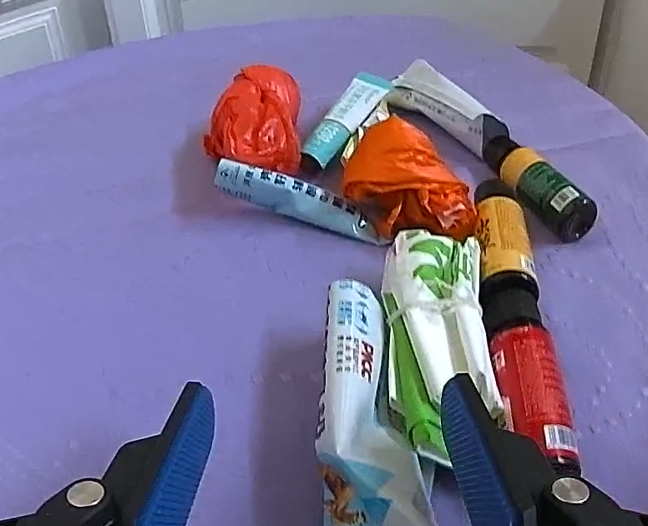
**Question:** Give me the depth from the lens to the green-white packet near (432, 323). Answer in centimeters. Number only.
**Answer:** 14.9

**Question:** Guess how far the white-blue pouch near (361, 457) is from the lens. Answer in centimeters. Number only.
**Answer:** 12.1

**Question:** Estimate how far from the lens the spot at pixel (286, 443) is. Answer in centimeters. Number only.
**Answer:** 15.2

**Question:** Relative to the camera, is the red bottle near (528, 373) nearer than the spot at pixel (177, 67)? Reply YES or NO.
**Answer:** YES.

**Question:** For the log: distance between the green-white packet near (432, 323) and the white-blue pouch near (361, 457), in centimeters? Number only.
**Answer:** 4.7

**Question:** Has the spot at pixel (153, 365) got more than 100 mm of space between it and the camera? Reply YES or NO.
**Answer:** YES.

